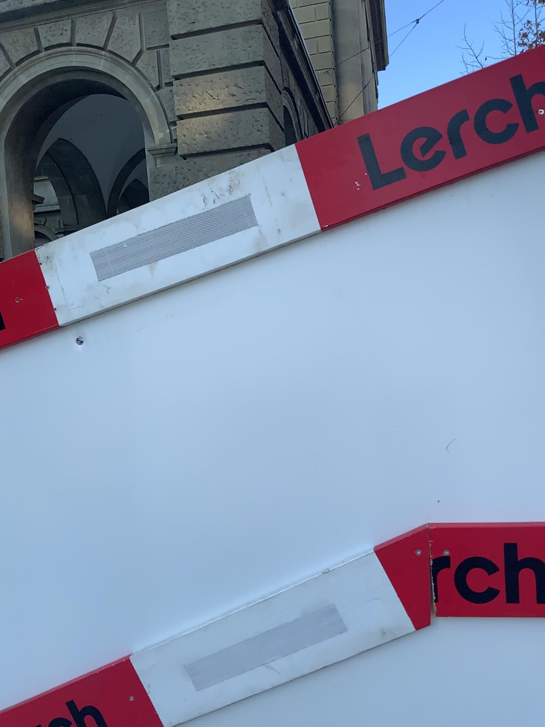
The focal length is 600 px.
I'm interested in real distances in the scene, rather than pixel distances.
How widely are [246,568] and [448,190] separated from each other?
0.72m

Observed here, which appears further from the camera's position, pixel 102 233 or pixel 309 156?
pixel 102 233

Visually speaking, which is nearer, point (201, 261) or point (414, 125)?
point (414, 125)

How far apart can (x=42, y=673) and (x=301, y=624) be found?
54 cm

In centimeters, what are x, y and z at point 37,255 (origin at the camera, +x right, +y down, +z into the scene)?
(-43, -18, 111)

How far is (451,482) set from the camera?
3.23 feet

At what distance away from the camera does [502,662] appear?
98cm

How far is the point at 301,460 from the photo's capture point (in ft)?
3.39

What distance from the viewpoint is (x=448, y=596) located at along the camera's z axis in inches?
38.0

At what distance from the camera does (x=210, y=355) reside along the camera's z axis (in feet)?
3.48

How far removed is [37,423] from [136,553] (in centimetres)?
31

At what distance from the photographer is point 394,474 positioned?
3.28 ft

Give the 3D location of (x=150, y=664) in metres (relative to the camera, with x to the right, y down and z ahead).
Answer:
(-0.22, 0.56, 1.10)

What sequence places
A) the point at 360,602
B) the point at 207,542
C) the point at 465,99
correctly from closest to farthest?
the point at 465,99
the point at 360,602
the point at 207,542

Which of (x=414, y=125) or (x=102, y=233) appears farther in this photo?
(x=102, y=233)

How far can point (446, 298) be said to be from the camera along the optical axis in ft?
3.20

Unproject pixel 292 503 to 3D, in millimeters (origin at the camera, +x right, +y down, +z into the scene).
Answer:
(36, 253, 1040)

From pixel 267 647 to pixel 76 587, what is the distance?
382mm

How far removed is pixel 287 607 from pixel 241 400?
36 cm

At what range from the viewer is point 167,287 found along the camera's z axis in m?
1.06

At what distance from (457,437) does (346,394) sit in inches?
7.5

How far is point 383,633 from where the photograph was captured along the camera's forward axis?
101 cm

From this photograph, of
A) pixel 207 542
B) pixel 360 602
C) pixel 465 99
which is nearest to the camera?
pixel 465 99
